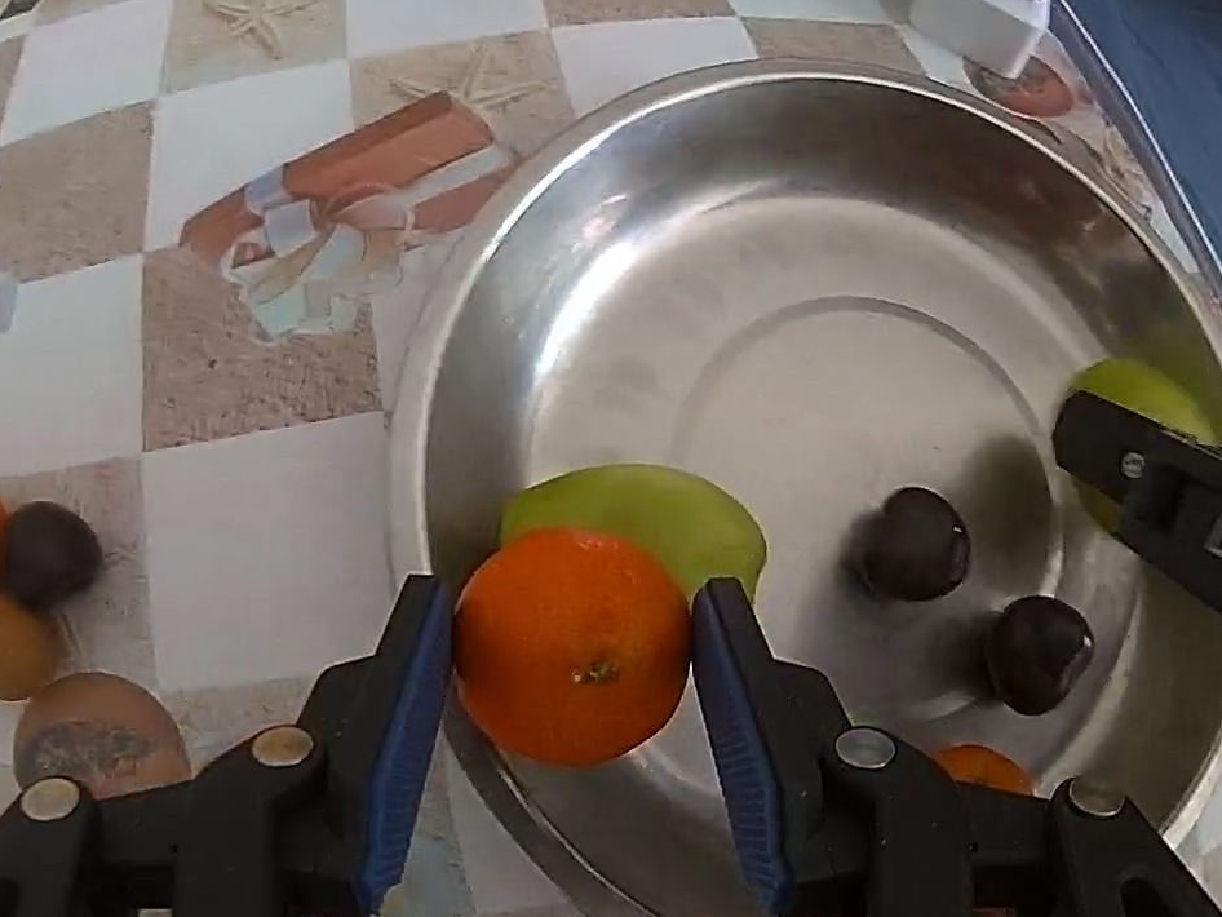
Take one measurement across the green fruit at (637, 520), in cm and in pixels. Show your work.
Real span ≈ 5.0 cm
Endpoints: (528, 488), (766, 558)
Apparent span = √((766 - 528)² + (558 - 488)²) = 248 px
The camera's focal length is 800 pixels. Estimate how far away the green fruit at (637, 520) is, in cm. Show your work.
Distance = focal length × real span / apparent span = 800 × 5.0 / 248 = 16.1 cm
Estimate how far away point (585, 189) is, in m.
0.187
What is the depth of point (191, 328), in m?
0.196
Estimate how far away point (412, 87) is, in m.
0.228
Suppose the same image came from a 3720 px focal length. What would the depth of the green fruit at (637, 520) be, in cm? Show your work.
Distance = focal length × real span / apparent span = 3720 × 5.0 / 248 = 75.0 cm
